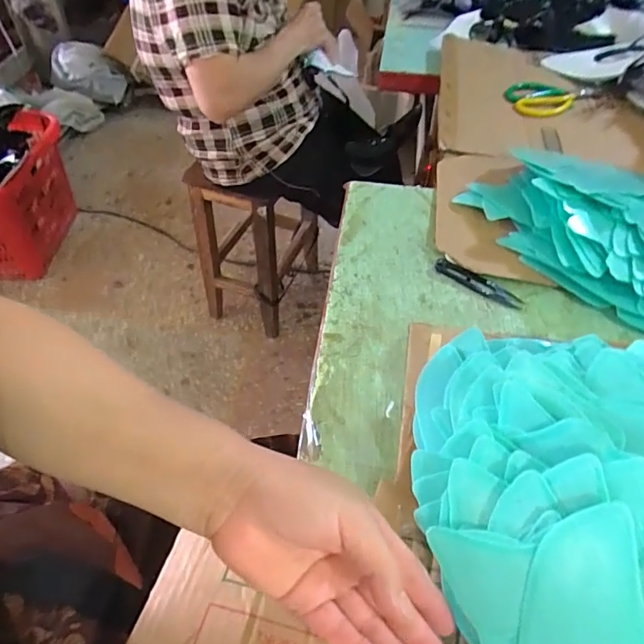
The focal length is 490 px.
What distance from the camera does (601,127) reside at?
78.2 centimetres

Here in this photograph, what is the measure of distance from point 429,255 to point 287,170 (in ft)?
1.855

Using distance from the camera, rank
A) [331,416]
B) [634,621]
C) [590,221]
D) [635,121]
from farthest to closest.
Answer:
[635,121]
[590,221]
[331,416]
[634,621]

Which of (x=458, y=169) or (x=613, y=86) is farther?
(x=613, y=86)

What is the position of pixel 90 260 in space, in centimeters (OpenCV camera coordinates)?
(-76.3, -20.3, 163.2)

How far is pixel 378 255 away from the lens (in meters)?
0.573

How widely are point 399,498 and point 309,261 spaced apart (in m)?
1.230

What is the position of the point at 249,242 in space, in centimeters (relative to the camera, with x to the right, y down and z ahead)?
(-25.8, -28.3, 176.0)

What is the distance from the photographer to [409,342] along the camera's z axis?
490mm

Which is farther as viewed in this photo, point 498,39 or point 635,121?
point 498,39

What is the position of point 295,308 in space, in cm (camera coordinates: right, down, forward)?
(-8.3, -4.2, 153.0)

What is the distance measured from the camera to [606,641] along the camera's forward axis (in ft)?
0.865

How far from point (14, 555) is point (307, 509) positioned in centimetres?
24.0

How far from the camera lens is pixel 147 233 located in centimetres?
176.8

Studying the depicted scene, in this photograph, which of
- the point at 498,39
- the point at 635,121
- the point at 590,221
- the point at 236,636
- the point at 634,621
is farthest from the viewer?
the point at 498,39

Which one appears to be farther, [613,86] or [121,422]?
[613,86]

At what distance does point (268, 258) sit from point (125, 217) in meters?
0.842

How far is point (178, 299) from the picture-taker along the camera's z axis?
1492mm

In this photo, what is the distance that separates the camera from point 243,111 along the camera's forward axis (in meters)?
0.932

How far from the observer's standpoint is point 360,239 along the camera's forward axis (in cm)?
59.1

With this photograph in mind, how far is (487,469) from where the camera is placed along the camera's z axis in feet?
1.057

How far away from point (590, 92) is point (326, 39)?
1.616 ft

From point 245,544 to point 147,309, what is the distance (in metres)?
1.353
